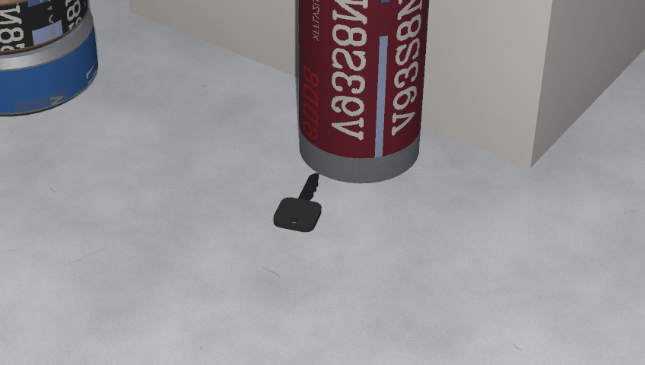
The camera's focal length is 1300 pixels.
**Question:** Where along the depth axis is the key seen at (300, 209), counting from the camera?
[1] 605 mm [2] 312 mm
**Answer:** 1

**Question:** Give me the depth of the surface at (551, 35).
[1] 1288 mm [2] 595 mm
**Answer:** 2

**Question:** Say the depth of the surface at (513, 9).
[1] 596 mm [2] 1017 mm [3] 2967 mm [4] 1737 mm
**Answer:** 1

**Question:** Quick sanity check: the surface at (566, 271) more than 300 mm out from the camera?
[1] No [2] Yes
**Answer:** 2

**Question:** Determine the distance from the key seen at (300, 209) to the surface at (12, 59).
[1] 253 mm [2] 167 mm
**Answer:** 2

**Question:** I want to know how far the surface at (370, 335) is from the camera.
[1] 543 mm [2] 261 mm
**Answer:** 1

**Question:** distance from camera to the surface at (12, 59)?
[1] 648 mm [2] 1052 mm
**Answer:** 1

